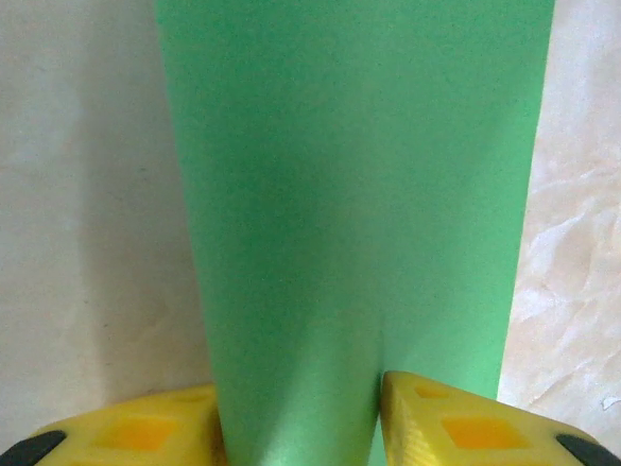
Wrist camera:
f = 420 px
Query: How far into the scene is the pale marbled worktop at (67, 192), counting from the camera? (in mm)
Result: 52 mm, roughly.
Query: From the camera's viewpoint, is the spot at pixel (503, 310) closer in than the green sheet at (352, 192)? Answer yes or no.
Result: no
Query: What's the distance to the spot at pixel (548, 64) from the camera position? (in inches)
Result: That's 3.1 in.
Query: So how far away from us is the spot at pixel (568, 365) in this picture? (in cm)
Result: About 12.1 cm.
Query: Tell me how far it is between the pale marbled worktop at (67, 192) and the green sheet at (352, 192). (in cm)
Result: Approximately 4.2 cm.
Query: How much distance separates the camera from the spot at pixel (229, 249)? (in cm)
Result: I'd say 6.3 cm.
